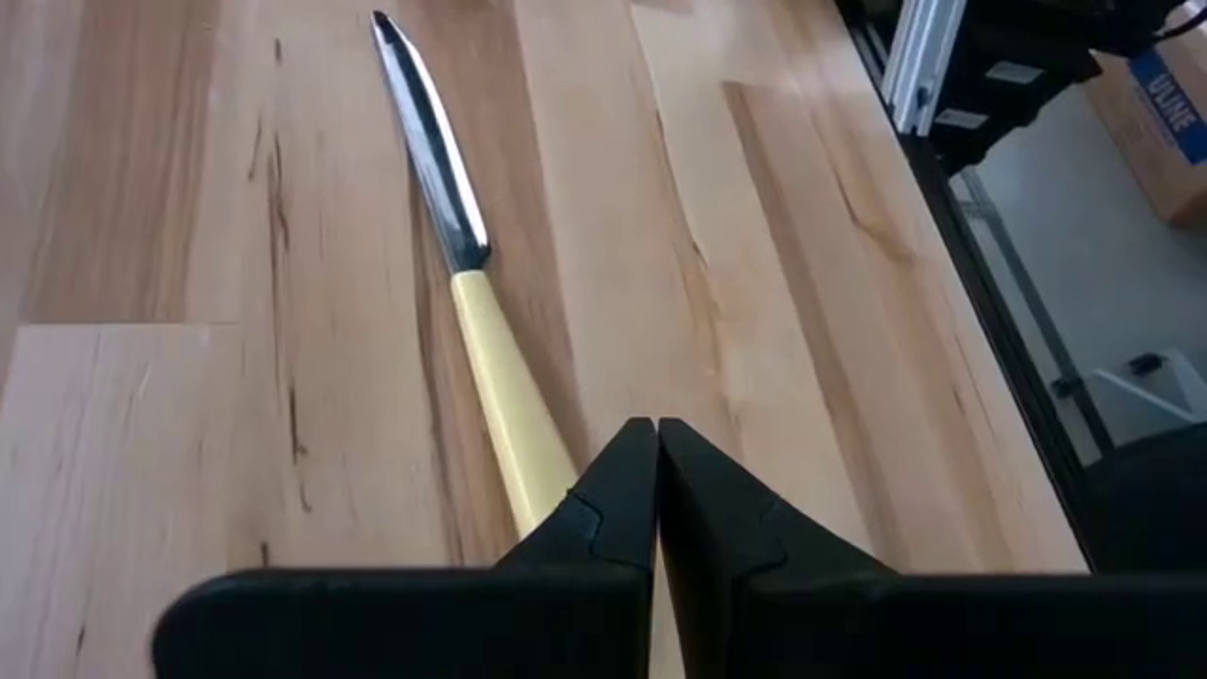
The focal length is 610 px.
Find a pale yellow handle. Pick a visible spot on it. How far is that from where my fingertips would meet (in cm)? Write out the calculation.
Where the fingertips would meet: pixel (664, 452), depth ≈ 11.0 cm
Pale yellow handle: pixel (495, 378), depth ≈ 16.3 cm
Ahead = object depth − fingertip depth = 16.3 − 11.0 = 5.3 cm
Right of the fingertips ≈ -4.0 cm
Down from the fingertips ≈ -1.0 cm
Distance = √(ahead² + right² + down²) = √(5.3² + (-4.0)² + (-1.0)²) = 6.7 cm
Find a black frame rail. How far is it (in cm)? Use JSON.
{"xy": [994, 312], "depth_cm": 26.3}
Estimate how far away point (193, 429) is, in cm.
14.0
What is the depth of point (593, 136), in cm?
22.4
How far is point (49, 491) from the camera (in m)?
0.126
